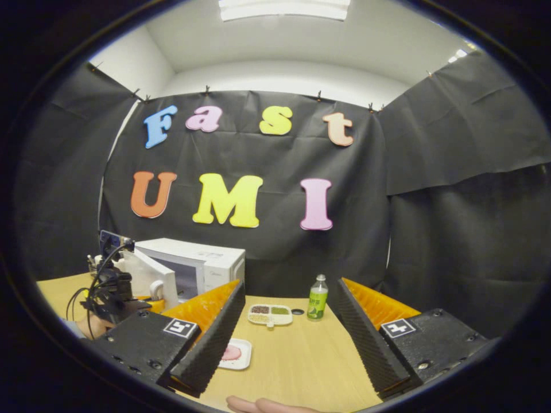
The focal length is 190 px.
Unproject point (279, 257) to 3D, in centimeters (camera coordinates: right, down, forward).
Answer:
(2.1, 30.4, 94.4)

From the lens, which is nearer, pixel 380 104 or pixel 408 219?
pixel 408 219

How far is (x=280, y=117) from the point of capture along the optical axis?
41.93 inches

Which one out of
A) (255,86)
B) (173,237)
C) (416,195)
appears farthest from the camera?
(255,86)

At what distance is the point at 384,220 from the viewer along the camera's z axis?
3.264ft

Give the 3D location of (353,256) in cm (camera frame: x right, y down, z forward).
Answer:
(44.7, 32.7, 95.9)

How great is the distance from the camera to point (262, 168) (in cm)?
102.4

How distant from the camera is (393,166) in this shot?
0.992 m

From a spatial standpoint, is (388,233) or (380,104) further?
(380,104)

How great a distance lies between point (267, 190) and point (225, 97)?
32.63 inches

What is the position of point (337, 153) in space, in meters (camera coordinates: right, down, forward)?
(0.378, -0.373, 1.051)

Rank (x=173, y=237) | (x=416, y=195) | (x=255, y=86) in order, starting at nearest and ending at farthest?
1. (x=416, y=195)
2. (x=173, y=237)
3. (x=255, y=86)

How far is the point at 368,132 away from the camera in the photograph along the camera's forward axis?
3.501 ft

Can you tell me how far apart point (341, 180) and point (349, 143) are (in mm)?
335

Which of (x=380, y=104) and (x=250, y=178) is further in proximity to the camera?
(x=380, y=104)

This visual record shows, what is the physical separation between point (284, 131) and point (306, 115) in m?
0.216

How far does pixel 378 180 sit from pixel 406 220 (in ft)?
1.107

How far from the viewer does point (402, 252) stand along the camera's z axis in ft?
2.727

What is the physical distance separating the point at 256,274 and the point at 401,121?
1.435 metres

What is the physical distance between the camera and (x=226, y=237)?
0.961 meters

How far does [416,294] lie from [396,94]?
2019 millimetres

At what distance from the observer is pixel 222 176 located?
99.8 centimetres

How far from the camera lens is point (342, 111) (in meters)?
1.099
